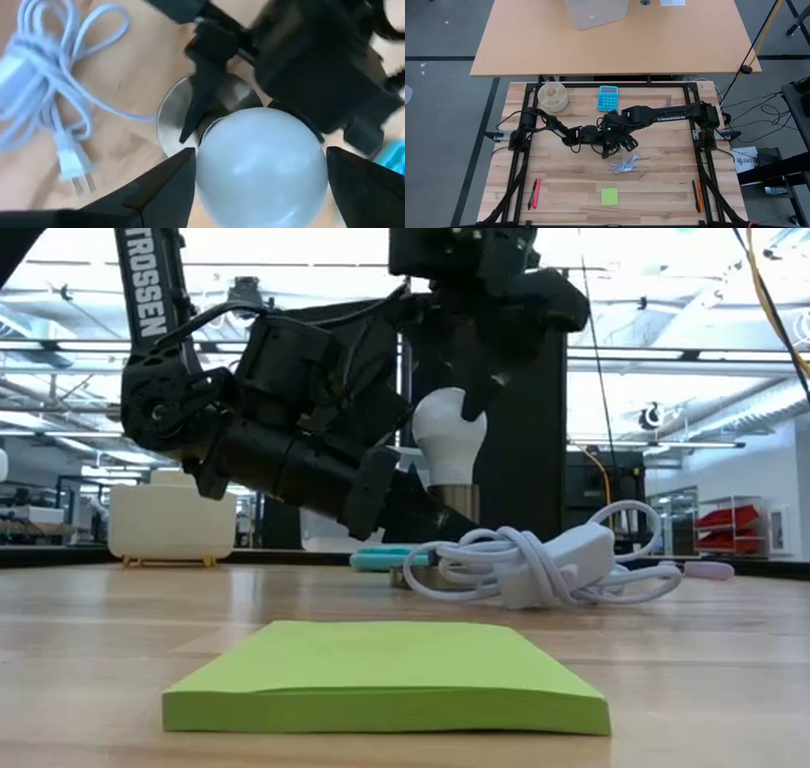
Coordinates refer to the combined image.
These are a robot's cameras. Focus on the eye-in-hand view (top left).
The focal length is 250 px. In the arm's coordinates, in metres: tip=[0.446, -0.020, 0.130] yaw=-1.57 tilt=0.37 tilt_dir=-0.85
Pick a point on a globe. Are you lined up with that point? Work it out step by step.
Globe: at (259, 170)
Where the gripper would land: (262, 156)
Error right in the image ≈ -0.007 m
Error up in the image ≈ 0.000 m
Image right, in the arm's axes = (cos(yaw), sin(yaw)) = (cos(-1.57), sin(-1.57)) = (0.001, -1.000)
Image up, in the arm's axes = (-sin(yaw), cos(yaw)) = (1.000, 0.001)
Move = error right × image right + error up × image up = -0.007 × (0.001, -1.000) + 0.000 × (1.000, 0.001) = (0.000, 0.007) m
Goal = tip + move = (0.446, -0.020) + (0.000, 0.007) = (0.446, -0.013) m
Distance to move = √(0.000² + 0.007²) = 0.007 m
Lined up (within 0.02 m)? 0.007 < 0.02, so yes
